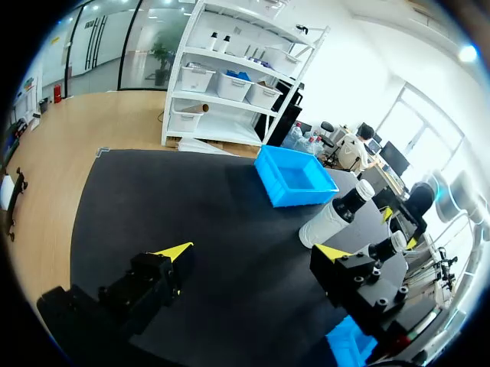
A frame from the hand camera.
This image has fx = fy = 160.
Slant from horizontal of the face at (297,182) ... 1 deg
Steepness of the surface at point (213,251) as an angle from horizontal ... 0 deg
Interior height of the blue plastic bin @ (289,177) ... 67 millimeters
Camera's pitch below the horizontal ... 42 deg
